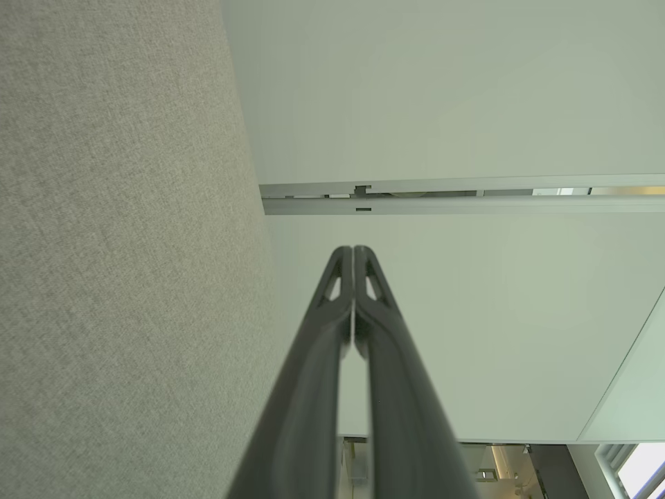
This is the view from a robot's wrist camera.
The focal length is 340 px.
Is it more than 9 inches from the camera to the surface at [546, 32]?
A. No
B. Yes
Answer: B
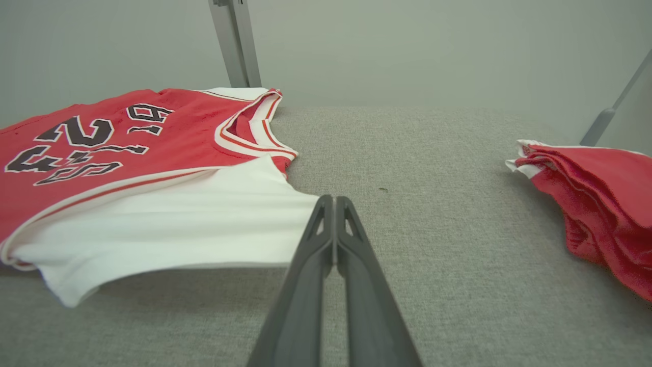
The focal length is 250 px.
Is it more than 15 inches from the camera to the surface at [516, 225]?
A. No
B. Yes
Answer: A
